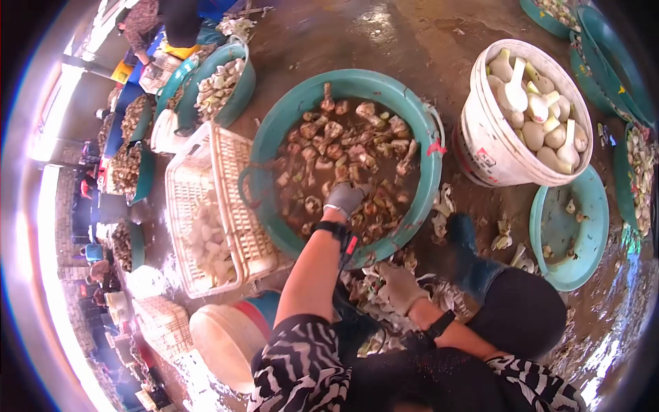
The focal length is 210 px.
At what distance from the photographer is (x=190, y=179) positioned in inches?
28.74

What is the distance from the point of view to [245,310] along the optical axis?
54.3 cm

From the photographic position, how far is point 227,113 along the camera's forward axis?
0.700 m

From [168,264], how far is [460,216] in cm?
162.2

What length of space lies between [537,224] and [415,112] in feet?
1.483

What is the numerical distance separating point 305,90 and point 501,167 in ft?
1.832

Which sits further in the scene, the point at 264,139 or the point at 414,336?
the point at 264,139

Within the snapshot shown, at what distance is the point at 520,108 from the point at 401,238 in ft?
1.199

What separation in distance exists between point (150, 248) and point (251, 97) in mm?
1414

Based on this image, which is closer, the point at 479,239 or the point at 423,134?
the point at 423,134

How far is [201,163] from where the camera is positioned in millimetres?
754

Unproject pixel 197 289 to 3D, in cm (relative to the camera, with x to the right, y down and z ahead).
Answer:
(-53.0, 27.9, 59.1)

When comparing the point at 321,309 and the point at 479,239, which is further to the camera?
the point at 479,239

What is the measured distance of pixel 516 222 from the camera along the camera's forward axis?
1.672ft

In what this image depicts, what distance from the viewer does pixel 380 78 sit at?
47.6 centimetres

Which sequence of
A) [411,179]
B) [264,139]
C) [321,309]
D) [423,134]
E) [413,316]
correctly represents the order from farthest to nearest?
[264,139] → [411,179] → [423,134] → [413,316] → [321,309]

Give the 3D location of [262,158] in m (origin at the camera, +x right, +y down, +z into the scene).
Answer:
(-0.253, -0.165, 0.606)

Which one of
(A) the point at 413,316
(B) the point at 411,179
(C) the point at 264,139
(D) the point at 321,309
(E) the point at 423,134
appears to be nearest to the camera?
(D) the point at 321,309

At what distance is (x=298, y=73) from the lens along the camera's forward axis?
76.2 cm

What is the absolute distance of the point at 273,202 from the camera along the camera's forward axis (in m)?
0.628

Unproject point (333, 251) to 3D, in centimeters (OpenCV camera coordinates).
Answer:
(-2.0, 7.2, 38.1)

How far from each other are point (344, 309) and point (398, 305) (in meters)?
0.304

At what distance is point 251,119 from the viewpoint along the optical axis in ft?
2.723
